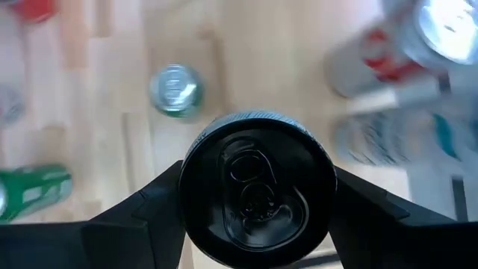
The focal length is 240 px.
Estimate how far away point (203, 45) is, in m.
0.42
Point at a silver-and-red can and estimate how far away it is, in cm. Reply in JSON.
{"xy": [422, 42], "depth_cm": 16.8}
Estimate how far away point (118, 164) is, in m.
0.39
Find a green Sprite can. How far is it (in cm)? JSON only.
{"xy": [176, 85], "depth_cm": 28.8}
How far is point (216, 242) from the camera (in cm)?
8.3
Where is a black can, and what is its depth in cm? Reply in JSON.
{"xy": [258, 181], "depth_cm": 8.1}
